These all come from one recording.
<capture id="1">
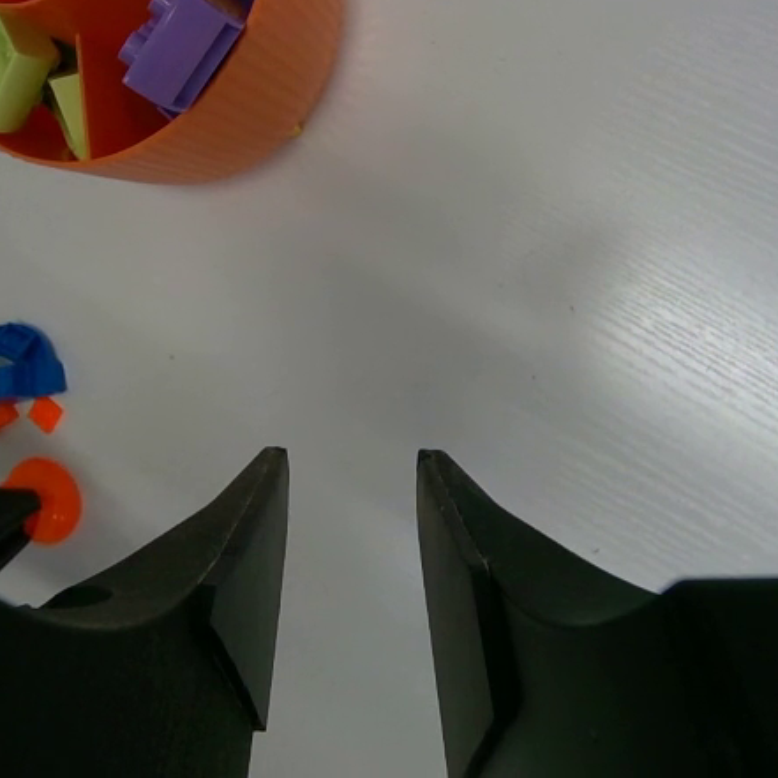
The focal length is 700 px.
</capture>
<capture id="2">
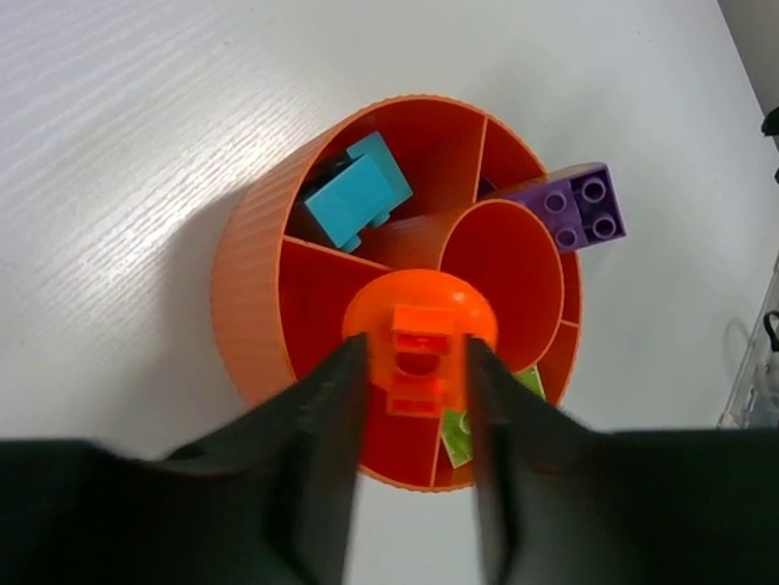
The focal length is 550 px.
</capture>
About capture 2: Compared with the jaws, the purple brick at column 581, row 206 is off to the right.
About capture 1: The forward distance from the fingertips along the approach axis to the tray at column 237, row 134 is 14.6 centimetres.
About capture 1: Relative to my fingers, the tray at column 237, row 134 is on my left.
